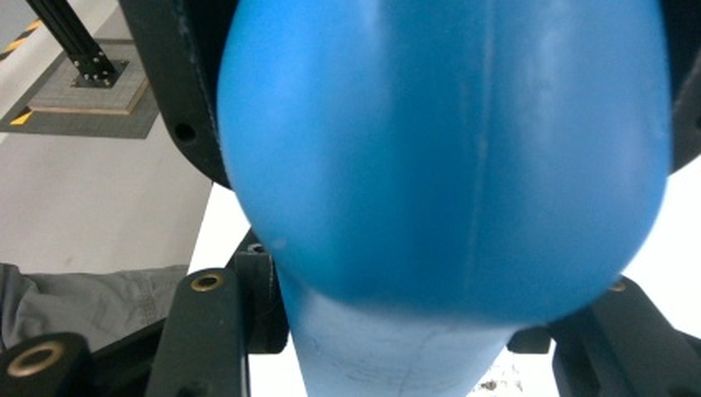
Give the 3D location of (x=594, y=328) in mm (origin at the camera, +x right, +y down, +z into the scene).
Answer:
(43, 23, 63)

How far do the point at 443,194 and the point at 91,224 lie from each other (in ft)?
4.338

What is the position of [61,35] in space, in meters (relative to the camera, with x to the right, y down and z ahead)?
(-1.017, -0.574, 1.260)

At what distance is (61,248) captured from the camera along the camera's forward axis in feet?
3.432

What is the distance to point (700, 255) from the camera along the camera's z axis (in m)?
0.301

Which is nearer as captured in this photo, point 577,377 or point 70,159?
point 577,377

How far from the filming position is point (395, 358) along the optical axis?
0.064m

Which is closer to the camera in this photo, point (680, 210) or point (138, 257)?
point (680, 210)

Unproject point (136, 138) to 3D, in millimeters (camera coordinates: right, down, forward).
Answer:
(-768, -216, 1285)

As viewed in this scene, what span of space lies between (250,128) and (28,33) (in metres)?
2.261

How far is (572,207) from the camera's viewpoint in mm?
44

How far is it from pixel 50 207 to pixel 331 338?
4.668 feet

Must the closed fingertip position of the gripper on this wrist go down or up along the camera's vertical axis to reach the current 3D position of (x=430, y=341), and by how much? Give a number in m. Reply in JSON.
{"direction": "down", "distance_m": 0.017}

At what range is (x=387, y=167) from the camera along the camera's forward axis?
0.042 meters

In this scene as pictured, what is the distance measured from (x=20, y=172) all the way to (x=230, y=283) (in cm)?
157.8

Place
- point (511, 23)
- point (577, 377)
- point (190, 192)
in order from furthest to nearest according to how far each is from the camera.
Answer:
point (190, 192), point (577, 377), point (511, 23)

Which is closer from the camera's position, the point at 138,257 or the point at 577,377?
the point at 577,377

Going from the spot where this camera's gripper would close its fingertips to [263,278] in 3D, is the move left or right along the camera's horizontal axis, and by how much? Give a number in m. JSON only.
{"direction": "left", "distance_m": 0.029}

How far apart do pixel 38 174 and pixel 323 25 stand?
5.130ft

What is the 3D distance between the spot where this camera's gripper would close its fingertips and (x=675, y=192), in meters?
0.374

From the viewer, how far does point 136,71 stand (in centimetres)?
146.8

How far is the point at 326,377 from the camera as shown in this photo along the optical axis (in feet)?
0.275

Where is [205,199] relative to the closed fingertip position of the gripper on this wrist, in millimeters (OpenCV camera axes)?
(-463, -3, 1020)

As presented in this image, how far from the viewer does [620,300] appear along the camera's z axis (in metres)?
0.070

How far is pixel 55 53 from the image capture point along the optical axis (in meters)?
1.553

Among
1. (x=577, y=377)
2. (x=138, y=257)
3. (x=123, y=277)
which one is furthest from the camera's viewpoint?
(x=138, y=257)

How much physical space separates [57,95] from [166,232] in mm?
849
